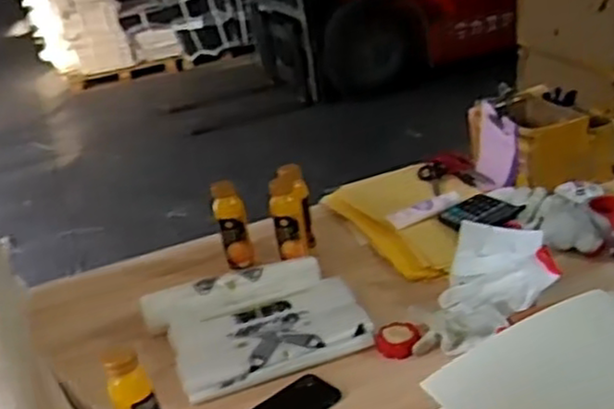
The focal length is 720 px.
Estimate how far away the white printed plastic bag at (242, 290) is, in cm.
119.8
